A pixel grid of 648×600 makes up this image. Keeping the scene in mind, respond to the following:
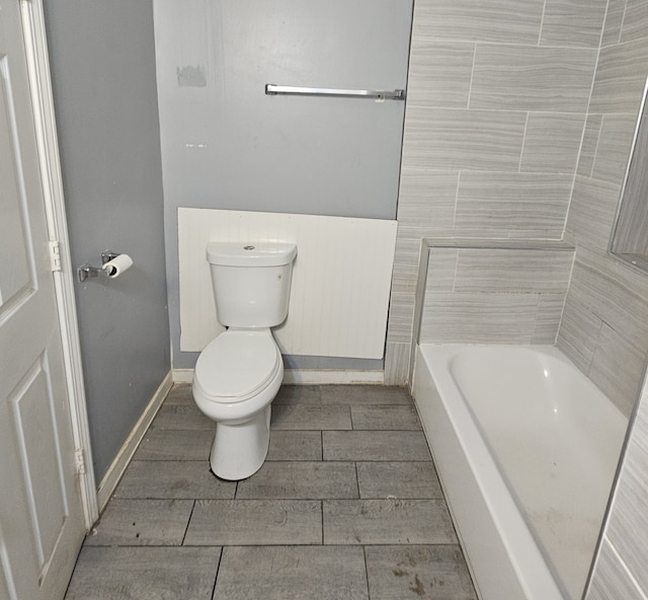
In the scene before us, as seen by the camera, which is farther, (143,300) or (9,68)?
(143,300)

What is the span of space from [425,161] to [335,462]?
134 cm

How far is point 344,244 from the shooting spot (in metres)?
2.43

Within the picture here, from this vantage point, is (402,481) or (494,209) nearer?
(402,481)

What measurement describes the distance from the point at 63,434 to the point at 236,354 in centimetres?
74

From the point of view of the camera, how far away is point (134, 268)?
207cm

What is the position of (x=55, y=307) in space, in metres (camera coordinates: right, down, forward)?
(-0.74, 0.02, 1.43)

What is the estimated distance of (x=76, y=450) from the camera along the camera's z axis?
161 cm

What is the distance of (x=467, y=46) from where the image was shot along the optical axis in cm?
216

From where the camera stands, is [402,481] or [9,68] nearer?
[9,68]

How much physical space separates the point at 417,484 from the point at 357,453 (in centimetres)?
29

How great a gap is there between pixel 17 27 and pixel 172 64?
3.47 ft

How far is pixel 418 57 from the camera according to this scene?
2.17 m

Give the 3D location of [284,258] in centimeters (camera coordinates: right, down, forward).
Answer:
(-17, -18, 229)

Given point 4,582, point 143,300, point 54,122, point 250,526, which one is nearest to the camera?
point 4,582

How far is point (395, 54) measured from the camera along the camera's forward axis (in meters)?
2.20

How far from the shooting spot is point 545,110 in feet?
7.40

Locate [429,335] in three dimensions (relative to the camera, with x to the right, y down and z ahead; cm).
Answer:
(49, 17, 243)

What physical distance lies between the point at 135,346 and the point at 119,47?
111 centimetres

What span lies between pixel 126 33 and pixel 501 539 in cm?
203

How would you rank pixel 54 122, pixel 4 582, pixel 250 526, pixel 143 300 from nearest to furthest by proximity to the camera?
pixel 4 582 → pixel 54 122 → pixel 250 526 → pixel 143 300

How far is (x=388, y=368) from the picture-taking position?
2.68 metres

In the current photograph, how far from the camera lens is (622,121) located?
1.99 meters
